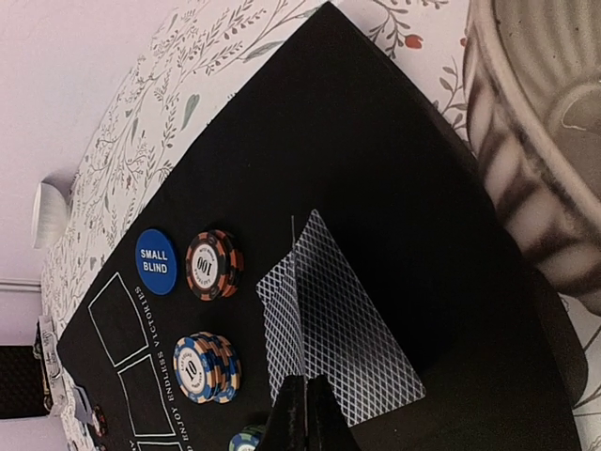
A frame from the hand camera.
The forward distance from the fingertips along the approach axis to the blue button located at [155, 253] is 12.2 cm.
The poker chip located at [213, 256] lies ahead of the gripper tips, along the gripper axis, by 8.6 cm.
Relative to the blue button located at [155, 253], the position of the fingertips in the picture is lower.
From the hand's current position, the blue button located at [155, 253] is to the left.
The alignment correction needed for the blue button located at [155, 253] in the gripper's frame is 10.6 cm to the left and 2.3 cm down.
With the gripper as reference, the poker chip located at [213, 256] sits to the left.
